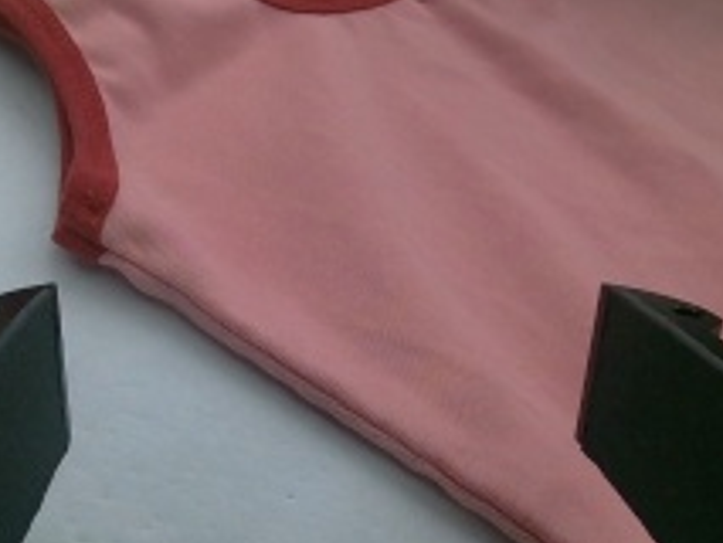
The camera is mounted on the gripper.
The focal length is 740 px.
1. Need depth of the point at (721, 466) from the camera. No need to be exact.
Approximately 79 millimeters.
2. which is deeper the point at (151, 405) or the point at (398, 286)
That would be the point at (398, 286).
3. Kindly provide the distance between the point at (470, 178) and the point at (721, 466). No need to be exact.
Roughly 124 millimeters in a straight line.
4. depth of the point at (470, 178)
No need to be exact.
Approximately 195 millimeters.
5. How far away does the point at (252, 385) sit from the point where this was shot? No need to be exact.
Somewhere near 135 millimeters.
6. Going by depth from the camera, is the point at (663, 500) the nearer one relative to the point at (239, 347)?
Yep.
